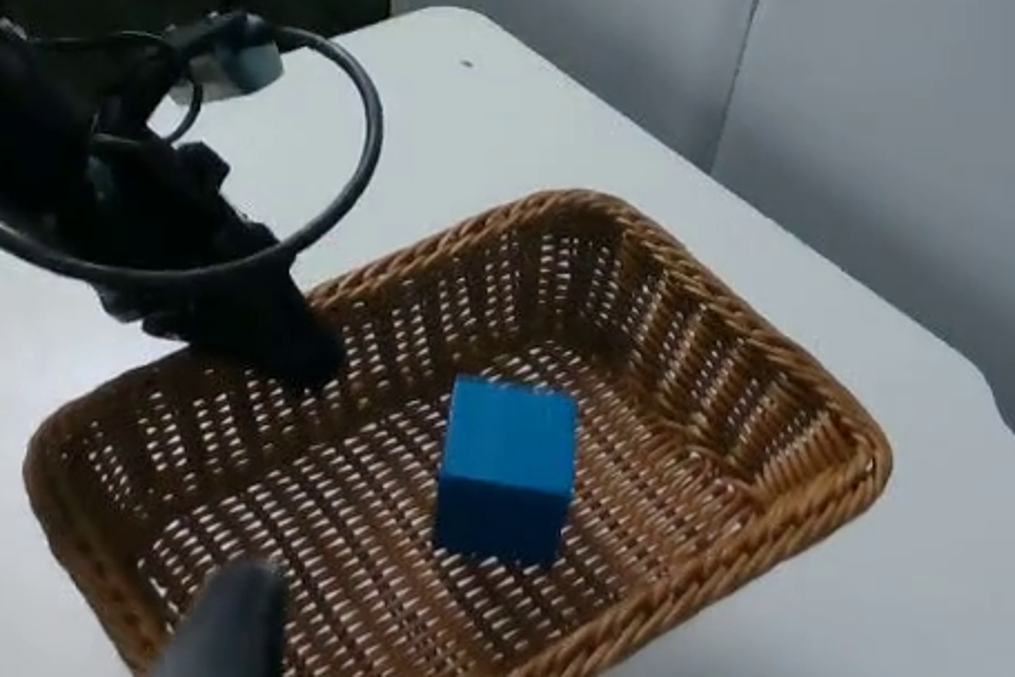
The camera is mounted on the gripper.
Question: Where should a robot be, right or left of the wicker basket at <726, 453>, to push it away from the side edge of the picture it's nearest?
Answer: Right.

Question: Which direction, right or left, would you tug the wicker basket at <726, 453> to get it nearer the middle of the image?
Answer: Left.

